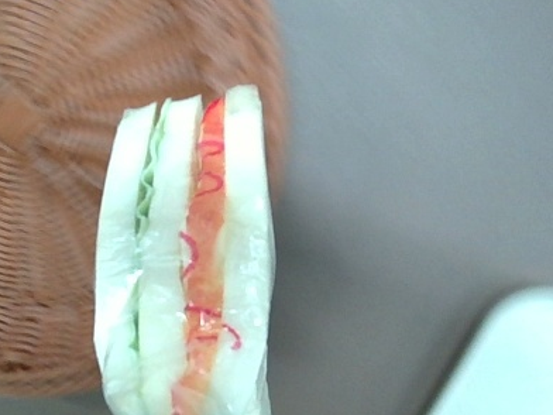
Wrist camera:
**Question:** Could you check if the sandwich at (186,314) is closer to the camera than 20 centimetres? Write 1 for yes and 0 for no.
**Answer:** 1

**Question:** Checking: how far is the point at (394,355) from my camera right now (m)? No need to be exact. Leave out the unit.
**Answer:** 0.33

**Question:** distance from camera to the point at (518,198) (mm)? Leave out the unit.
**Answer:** 317

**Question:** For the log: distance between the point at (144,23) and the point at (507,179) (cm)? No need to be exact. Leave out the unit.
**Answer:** 21

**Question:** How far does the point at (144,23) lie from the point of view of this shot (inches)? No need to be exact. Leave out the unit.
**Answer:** 11

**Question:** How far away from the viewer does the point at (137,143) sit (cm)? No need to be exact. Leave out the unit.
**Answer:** 17

